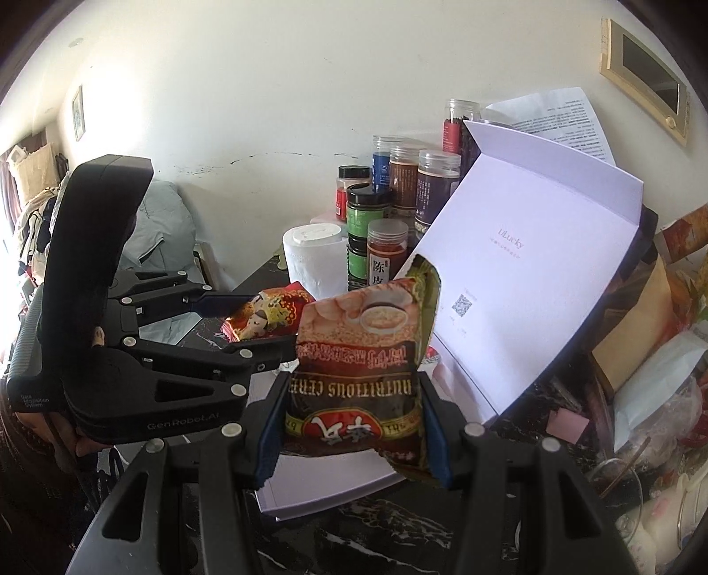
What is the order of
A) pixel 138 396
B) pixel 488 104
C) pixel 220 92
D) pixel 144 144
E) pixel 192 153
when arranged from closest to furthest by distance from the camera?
pixel 138 396
pixel 488 104
pixel 220 92
pixel 192 153
pixel 144 144

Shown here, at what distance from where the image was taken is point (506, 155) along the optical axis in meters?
0.244

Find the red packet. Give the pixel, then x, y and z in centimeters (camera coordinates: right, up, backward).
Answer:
(265, 312), at (-5.5, -0.4, -16.7)

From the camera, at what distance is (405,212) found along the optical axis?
414mm

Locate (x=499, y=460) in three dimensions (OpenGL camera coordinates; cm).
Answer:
(4.0, -4.2, -5.7)

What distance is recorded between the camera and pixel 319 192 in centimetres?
55.7

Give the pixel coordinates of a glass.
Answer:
[619,491]

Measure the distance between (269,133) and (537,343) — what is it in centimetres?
63.7

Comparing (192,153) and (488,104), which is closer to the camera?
(488,104)

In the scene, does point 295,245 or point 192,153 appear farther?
point 192,153

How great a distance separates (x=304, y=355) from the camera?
99 millimetres

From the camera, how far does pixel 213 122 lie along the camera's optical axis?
1.762ft

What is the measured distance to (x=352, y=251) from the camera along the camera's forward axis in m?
0.453

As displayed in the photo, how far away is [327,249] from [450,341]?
0.576 ft

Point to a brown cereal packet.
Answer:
(363, 367)

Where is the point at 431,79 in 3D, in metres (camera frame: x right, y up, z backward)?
(0.135, 0.385, -0.328)

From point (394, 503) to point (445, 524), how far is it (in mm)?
56

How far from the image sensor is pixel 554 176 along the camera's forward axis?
0.657 ft

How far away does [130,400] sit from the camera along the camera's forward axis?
0.072 meters

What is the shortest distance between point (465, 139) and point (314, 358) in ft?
1.310
